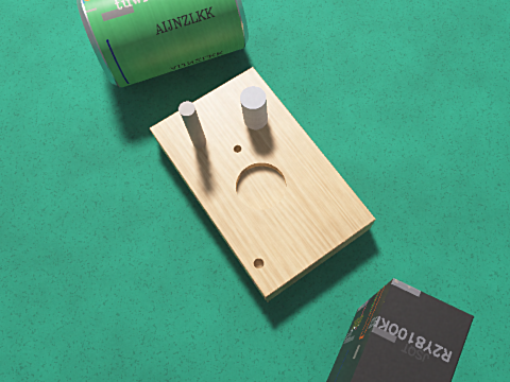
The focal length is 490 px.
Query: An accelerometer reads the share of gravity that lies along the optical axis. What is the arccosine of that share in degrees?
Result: 21
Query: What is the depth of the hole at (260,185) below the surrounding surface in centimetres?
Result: 0.6
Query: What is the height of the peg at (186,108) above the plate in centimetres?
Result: 4.8
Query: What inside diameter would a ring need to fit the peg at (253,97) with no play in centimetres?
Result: 1.8
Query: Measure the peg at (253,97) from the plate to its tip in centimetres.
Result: 3.0
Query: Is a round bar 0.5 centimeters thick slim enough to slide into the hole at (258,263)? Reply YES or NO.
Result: YES
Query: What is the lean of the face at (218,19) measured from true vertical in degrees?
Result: 33
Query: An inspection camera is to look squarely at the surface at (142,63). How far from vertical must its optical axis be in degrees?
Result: 81
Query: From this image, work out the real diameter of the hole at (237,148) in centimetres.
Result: 0.6
